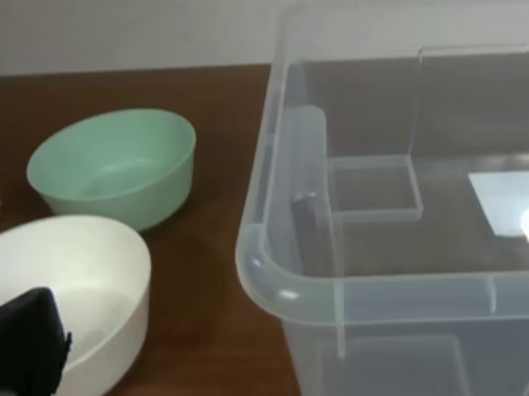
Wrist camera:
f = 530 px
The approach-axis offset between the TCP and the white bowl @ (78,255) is 7.0in.
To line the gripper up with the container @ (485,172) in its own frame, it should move 5.1in to the right and 5.5in down.
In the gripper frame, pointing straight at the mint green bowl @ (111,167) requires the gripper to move down.
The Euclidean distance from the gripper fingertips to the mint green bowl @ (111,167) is 14.9in.
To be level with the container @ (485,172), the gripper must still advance 11.2in.
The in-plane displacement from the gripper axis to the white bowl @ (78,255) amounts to 5.7in to the left and 5.3in down.
